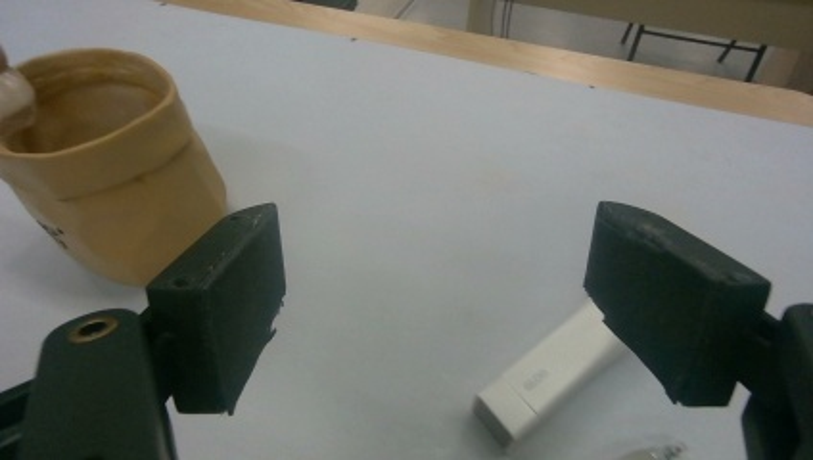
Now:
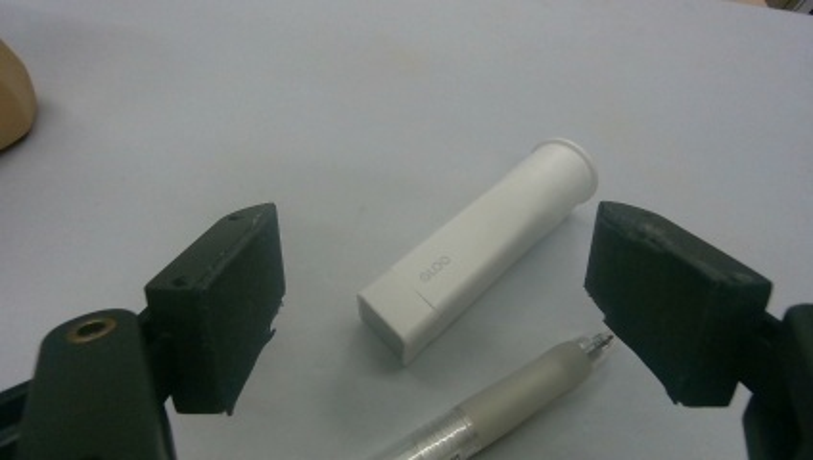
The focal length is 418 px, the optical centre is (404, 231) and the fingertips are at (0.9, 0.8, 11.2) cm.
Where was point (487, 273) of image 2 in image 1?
[577, 385]
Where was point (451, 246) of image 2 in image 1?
[548, 361]
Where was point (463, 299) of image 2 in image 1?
[556, 406]
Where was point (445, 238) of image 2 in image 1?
[543, 354]
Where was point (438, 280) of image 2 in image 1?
[538, 389]
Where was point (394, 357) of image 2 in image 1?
[498, 445]
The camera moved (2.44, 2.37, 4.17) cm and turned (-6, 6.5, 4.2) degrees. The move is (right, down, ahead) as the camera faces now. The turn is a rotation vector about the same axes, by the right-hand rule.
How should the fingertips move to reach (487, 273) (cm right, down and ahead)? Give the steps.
Same point in image 1: (577, 385)
Lens distortion: small
Without the rotation = (577, 385) rotated by (6, -6.5, -4.2) degrees = (528, 322)
Parallax in y = 322 - 273 = 49 px
Pixels from centre = 322 - 231 = 91 px
Depth = (focal length * move down - pixels from centre * move ahead) / parallax = (418 * 2.37 - 91 * 4.17) / 49 = (990.66 - 379.47) / 49 = 611.19 / 49 = 12.5 cm
Right of the camera = (x - centre x) * depth / focal length = (487 - 404) * 12.5 / 418 = 2.5 cm
Down from the camera = (y - centre y) * depth / focal length = (273 - 231) * 12.5 / 418 = 1.3 cm
Offset = (right, down, depth) - fingertips = (2.5, 1.3, 12.5) - (0.9, 0.8, 11.2) = (1.6, 0.5, 1.3) cm
Between the fingers? maybe
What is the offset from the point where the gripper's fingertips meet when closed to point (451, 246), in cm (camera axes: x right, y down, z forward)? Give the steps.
Same point in image 1: (548, 361)
Lens distortion: small
Without the rotation = (548, 361) rotated by (6, -6.5, -4.2) degrees = (501, 303)
Parallax in y = 303 - 246 = 57 px
Pixels from centre = 303 - 231 = 72 px
Depth = (focal length * move down - pixels from centre * move ahead) / parallax = (418 * 2.37 - 72 * 4.17) / 57 = (990.66 - 300.24) / 57 = 690.42 / 57 = 12.1 cm
Right of the camera = (x - centre x) * depth / focal length = (451 - 404) * 12.1 / 418 = 1.4 cm
Down from the camera = (y - centre y) * depth / focal length = (246 - 231) * 12.1 / 418 = 0.4 cm
Offset = (right, down, depth) - fingertips = (1.4, 0.4, 12.1) - (0.9, 0.8, 11.2) = (0.5, -0.4, 0.9) cm
Between the fingers? maybe
